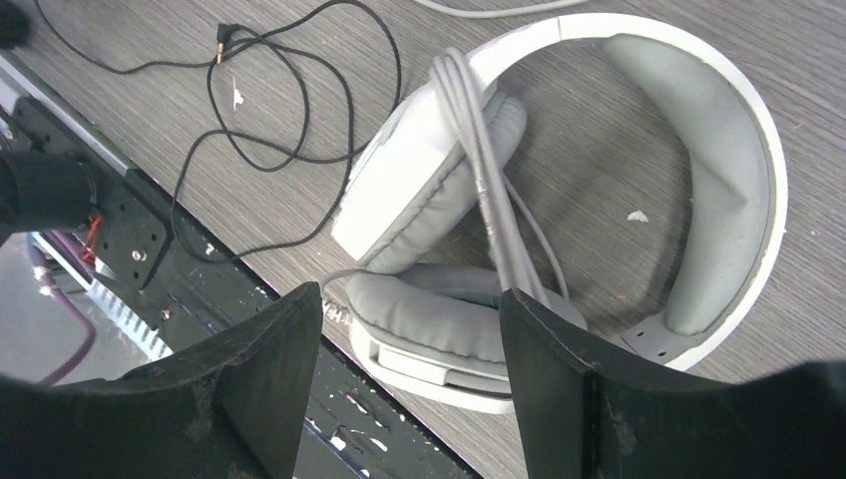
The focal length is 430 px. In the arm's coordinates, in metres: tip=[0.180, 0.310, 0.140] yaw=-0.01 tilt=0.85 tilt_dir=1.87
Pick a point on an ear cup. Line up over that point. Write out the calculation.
Ear cup: pixel (427, 311)
Where the gripper would land: (454, 272)
Error right in the picture ≈ -0.003 m
Error up in the picture ≈ -0.011 m
Picture right, in the arm's axes = (cos(yaw), sin(yaw)) = (cos(-0.01), sin(-0.01)) = (1.000, -0.010)
Picture up, in the arm's axes = (-sin(yaw), cos(yaw)) = (0.010, 1.000)
Move = error right × picture right + error up × picture up = -0.003 × (1.000, -0.010) + (-0.011) × (0.010, 1.000) = (-0.003, -0.011) m
New position = tip + move = (0.180, 0.310) + (-0.003, -0.011) = (0.177, 0.299) m
Length of the move = √((-0.003)² + (-0.011)²) = 0.011 m
Lined up before the move (within 0.02 m)? 0.011 < 0.02, so yes
